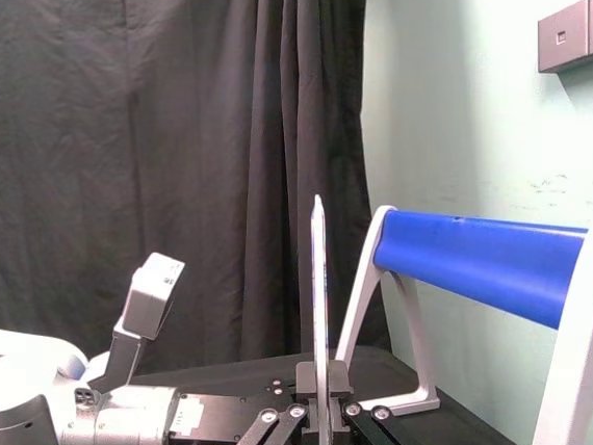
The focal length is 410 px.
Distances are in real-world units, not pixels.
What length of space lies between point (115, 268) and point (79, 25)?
70.7 centimetres

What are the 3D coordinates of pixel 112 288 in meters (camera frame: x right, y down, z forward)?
(-0.542, 0.195, 1.202)

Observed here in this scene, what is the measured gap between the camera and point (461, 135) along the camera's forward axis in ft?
3.026

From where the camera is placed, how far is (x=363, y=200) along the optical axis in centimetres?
104.1

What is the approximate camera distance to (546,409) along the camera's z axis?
25.0 centimetres

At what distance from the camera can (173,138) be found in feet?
3.814

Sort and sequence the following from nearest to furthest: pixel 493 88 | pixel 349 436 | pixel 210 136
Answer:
pixel 349 436 < pixel 493 88 < pixel 210 136

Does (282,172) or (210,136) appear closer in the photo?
(282,172)

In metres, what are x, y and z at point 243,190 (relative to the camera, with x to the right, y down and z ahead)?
(-0.143, -0.086, 1.121)

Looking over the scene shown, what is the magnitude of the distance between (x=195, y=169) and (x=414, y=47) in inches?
26.78

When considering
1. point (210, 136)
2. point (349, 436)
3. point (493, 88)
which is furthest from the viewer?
point (210, 136)

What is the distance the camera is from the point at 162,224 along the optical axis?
1.179 m

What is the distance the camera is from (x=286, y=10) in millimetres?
970

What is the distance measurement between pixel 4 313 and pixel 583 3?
1560 millimetres

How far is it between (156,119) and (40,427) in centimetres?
99.6

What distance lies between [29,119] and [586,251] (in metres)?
1.380

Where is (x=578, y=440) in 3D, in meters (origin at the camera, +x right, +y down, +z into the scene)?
(0.168, 0.130, 0.241)

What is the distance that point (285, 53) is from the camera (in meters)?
0.977

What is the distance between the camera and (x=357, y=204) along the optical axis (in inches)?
40.69

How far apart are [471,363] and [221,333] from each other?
0.664m

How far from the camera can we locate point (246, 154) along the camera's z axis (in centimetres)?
111.4

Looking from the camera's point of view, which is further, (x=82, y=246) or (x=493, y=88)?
(x=82, y=246)

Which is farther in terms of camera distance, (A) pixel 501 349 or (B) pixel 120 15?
(B) pixel 120 15
